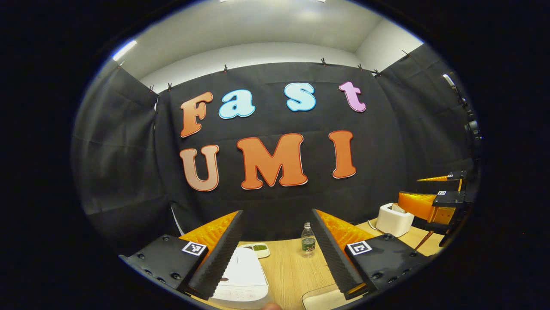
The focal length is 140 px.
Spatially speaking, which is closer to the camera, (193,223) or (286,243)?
(286,243)

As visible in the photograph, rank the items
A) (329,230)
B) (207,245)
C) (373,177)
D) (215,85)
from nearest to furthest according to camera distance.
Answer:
(207,245), (329,230), (373,177), (215,85)

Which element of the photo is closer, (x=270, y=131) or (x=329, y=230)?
(x=329, y=230)

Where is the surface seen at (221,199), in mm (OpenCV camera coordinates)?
(-336, 295, 762)

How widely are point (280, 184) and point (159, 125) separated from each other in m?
1.12

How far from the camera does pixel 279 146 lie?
2.370 ft

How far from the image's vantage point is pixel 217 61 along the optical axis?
94.4 centimetres

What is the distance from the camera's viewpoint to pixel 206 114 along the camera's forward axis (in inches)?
31.93

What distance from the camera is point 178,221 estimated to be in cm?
80.4

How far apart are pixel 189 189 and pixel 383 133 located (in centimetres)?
134.4

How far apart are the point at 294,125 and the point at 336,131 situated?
24.4 centimetres

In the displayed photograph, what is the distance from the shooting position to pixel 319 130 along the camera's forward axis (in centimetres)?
72.0

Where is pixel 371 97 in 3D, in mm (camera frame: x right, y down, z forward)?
(641, -449, 674)

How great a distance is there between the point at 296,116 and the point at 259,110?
21.9 cm

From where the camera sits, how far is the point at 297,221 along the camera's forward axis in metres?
0.70

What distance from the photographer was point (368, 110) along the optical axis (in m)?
0.67

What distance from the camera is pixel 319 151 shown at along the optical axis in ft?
2.34

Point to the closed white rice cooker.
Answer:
[242, 275]
